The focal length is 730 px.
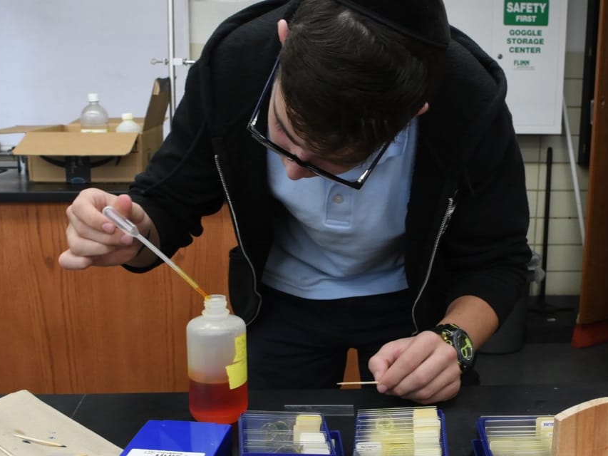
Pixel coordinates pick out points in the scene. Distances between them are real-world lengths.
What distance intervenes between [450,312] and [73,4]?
2.17 m

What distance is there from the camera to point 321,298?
125 centimetres

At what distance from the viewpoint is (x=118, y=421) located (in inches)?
36.4

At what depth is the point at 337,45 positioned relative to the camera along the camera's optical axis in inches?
27.1

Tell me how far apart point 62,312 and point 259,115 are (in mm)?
1346

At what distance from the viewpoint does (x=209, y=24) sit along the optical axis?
116 inches

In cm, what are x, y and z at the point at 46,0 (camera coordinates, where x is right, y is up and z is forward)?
(-94, 83, 275)

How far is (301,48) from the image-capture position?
0.71 meters

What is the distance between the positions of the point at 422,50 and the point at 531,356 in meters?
2.53

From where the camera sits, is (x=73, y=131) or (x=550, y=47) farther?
(x=550, y=47)

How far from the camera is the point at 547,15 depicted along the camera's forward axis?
9.78 feet

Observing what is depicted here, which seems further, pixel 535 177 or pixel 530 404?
pixel 535 177

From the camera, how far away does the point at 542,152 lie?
319 centimetres

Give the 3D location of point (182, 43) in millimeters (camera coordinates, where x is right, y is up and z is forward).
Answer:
(-479, 735, 2946)

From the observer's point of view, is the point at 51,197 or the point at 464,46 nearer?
the point at 464,46

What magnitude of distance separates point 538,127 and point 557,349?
3.14 feet

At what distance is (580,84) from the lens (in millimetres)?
3137

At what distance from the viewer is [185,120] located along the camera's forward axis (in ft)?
3.78

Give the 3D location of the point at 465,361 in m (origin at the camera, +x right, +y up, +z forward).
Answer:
(0.22, -0.18, 1.00)

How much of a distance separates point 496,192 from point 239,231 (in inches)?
16.3

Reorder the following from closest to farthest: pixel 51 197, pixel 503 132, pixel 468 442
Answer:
pixel 468 442 < pixel 503 132 < pixel 51 197

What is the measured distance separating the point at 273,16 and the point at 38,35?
1.95m

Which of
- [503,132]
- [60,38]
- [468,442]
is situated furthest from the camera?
[60,38]
